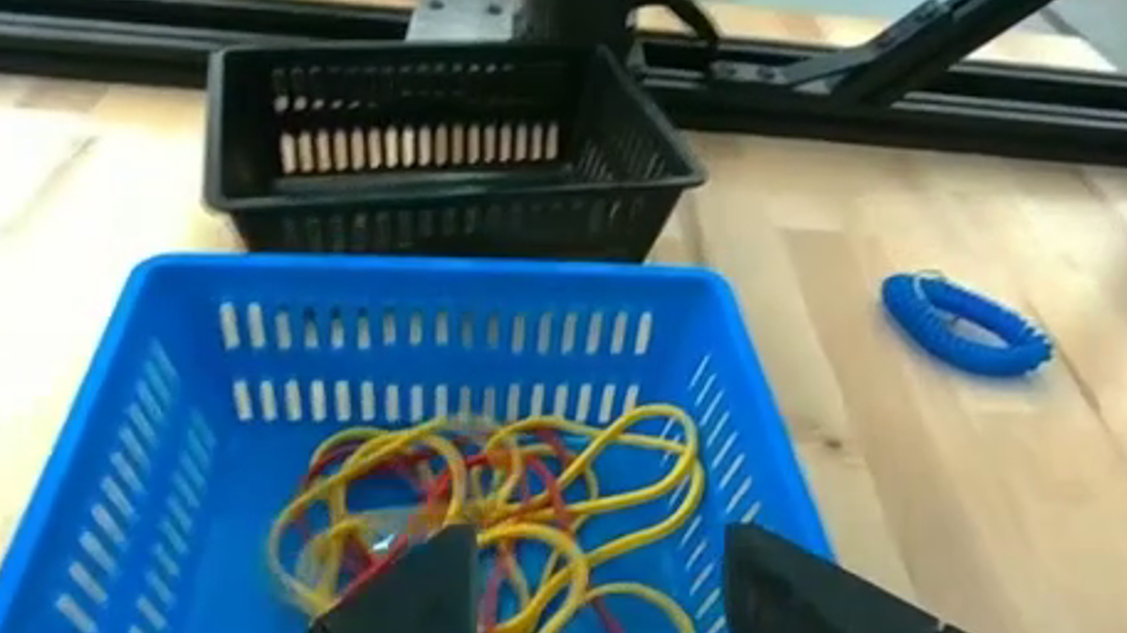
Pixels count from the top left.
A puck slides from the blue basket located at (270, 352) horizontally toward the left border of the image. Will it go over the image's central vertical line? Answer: no
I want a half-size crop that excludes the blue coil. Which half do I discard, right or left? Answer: right
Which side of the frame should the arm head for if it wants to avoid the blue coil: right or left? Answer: left
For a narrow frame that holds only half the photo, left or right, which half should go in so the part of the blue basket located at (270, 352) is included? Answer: left
